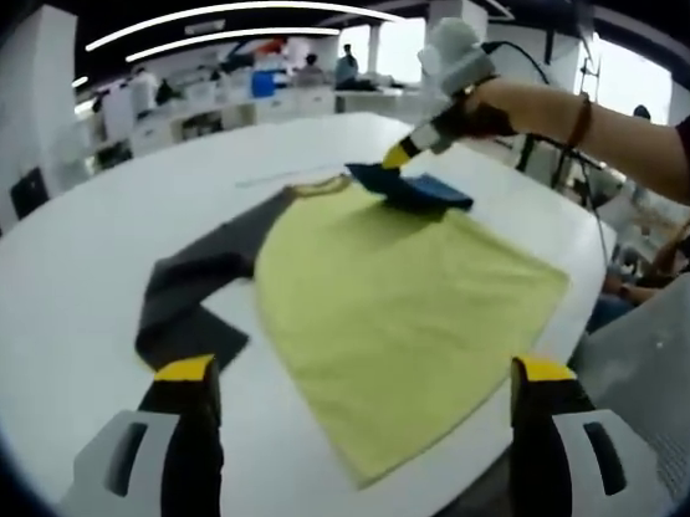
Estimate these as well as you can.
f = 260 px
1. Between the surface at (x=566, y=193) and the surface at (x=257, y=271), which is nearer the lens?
The surface at (x=257, y=271)
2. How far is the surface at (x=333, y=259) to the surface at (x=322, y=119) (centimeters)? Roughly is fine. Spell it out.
Ninety-one centimetres
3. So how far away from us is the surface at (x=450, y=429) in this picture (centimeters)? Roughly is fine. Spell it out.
Sixteen centimetres
